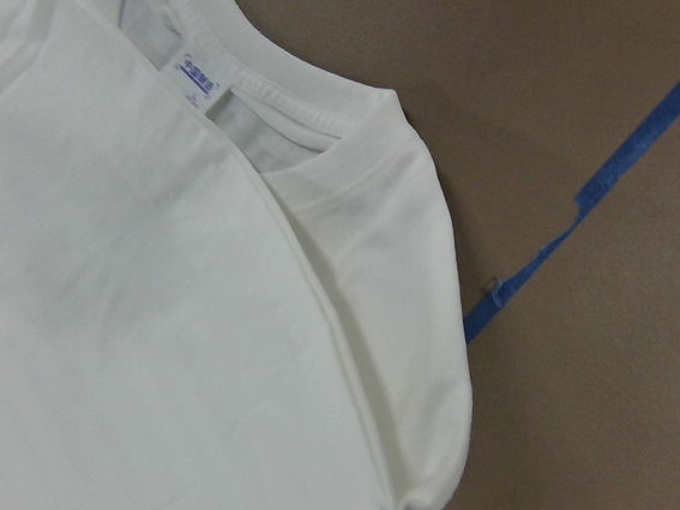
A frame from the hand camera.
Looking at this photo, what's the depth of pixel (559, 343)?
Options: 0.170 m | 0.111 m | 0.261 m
0.261 m
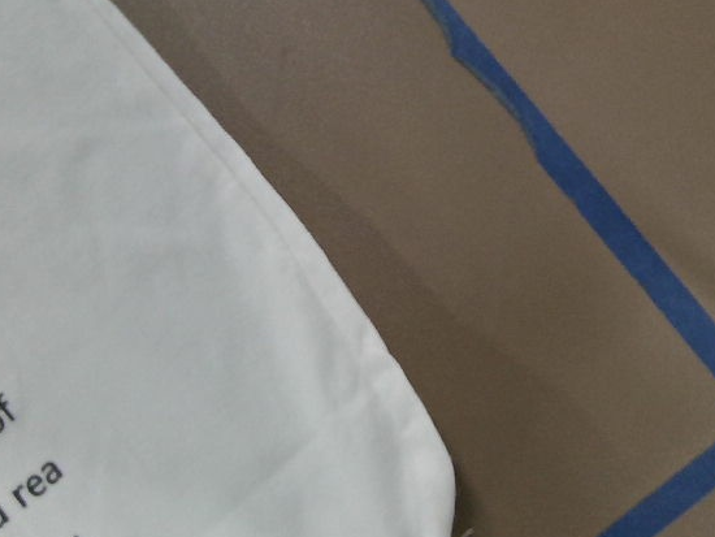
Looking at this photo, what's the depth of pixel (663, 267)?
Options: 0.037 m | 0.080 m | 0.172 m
0.172 m
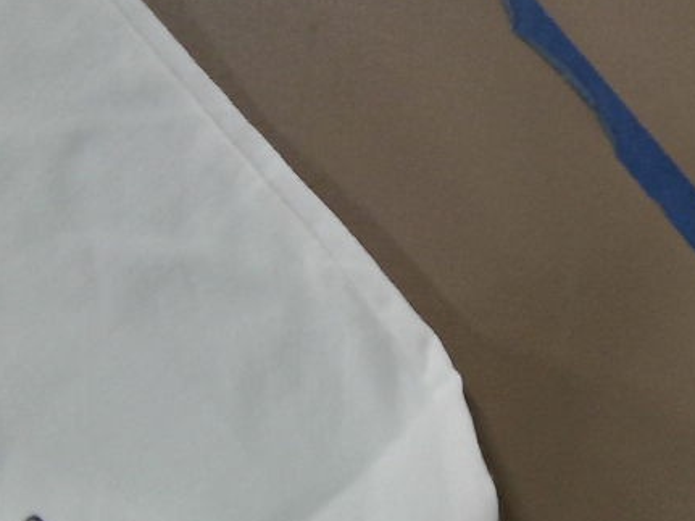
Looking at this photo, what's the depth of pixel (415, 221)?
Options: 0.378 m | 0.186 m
0.186 m
